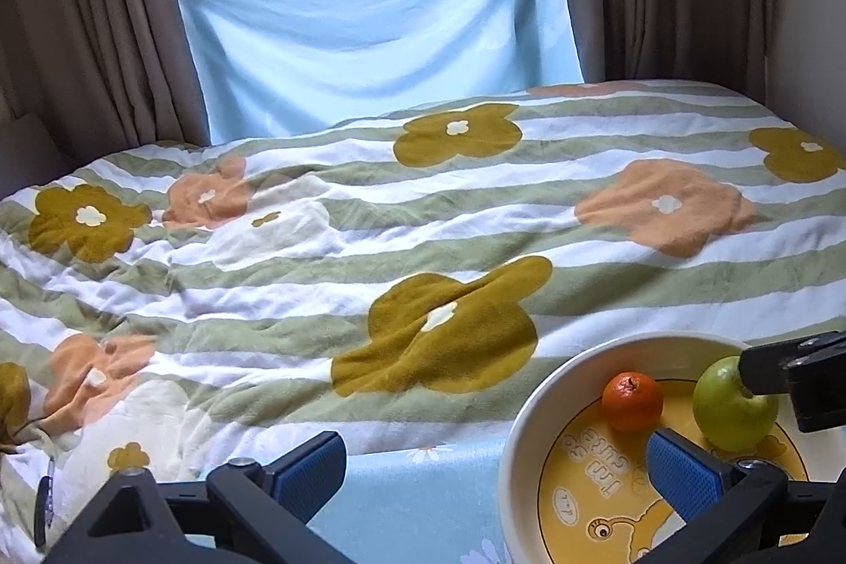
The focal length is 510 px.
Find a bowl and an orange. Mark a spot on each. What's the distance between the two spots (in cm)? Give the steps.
Bowl: pixel (580, 504), depth ≈ 25.9 cm
Orange: pixel (632, 401), depth ≈ 27.2 cm
Difference across the image ≈ 6.3 cm
Depth difference = 27.2 - 25.9 = 1.3 cm
Total distance = √(difference across the image² + depth difference²) = √(6.3² + 1.3²) = 6.4 cm
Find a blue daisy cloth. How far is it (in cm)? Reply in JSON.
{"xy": [419, 510], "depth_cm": 27.4}
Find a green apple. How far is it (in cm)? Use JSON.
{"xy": [734, 416], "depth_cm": 24.2}
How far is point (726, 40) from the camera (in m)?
1.142
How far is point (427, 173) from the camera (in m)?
0.890
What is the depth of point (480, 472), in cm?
28.8
